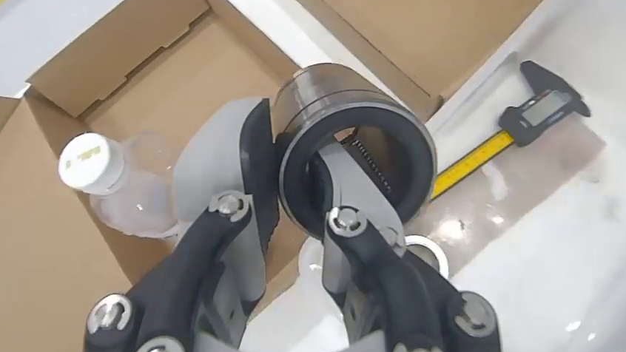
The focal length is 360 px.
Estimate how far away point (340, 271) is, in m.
0.090
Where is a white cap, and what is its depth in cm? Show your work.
Pixel: (93, 160)
Opposite edges: (62, 151), (120, 175)
Size in the image = √((120 − 62)² + (175 − 151)²) = 63 px
Real size ≈ 3.3 cm
Depth = focal length × real size / size in the image = 360 × 3.3 / 63 = 18.9 cm
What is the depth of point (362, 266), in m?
0.082
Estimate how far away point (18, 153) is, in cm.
34.7
